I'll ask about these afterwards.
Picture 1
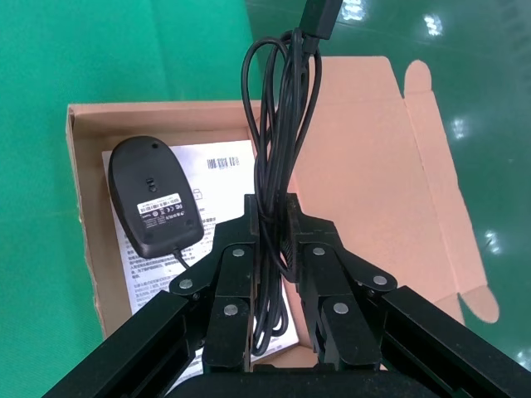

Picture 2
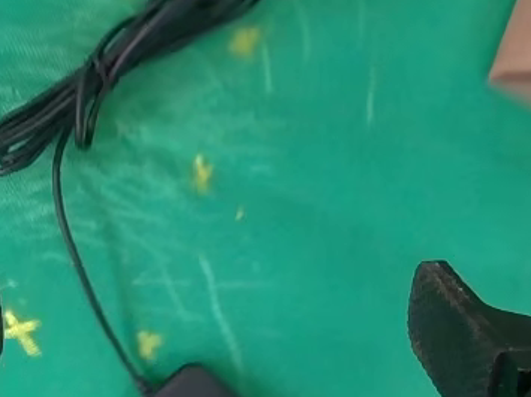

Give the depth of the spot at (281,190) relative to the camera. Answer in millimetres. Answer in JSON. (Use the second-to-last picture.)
{"result_mm": 147}

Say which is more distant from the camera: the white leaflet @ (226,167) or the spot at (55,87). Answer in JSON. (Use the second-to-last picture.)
{"result": "white leaflet @ (226,167)"}

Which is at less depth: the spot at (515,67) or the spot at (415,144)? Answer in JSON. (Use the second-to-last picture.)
{"result": "spot at (415,144)"}

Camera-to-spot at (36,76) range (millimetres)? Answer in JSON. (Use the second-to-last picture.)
{"result_mm": 284}

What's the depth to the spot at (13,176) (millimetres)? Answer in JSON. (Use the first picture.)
{"result_mm": 260}

